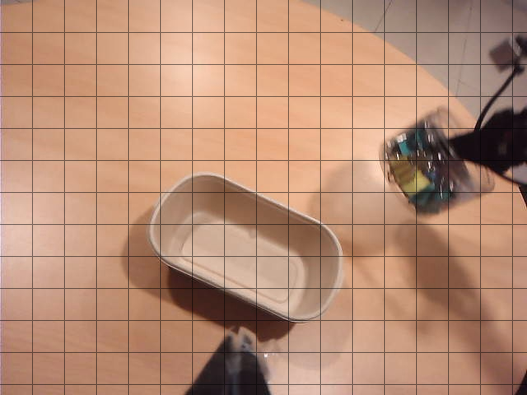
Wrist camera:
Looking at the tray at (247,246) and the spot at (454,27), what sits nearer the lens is the tray at (247,246).
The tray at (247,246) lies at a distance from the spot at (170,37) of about 37.7cm.
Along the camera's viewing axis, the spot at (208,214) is 41.2cm out.
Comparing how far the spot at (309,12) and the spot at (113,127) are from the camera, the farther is the spot at (309,12).
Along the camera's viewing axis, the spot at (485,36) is 273.4cm out.
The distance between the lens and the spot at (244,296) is 32.3cm.
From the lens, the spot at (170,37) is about 58.6cm away.
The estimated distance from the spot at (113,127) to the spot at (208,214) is 16.9cm.
